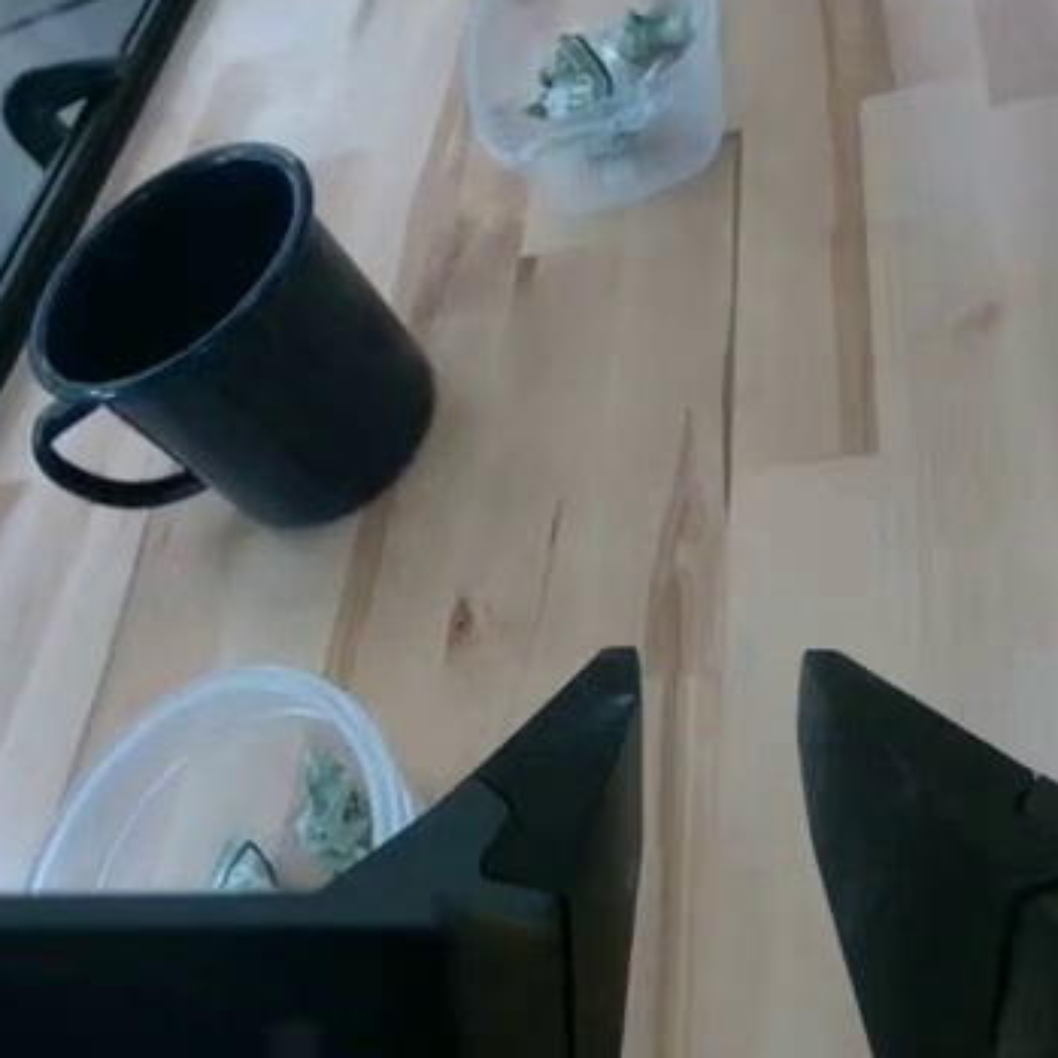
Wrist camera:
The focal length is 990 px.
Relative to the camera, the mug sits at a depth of 10.7 in.
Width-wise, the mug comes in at 5.1 in.
